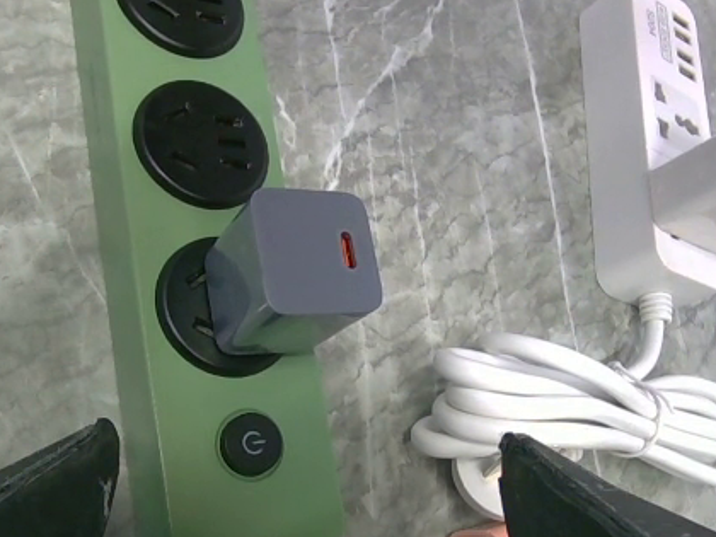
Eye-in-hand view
Assuming the lens faces south, is the green power strip located at (217, 527) east or west of the white power strip located at (640, 36)? east
If arms enter from the left and right edges of the photo and the nearer arm always does the grasp, should the left arm take the white power strip located at (640, 36)? no
If pixels are streamed from the bottom row upward, does the white power strip located at (640, 36) arrive before the grey charger? no
Suppose a depth sensor read the grey charger as exactly as far away as the white power strip located at (640, 36), and the reading for the white power strip located at (640, 36) was accurate. Was the reading for the grey charger too high or too low? too high
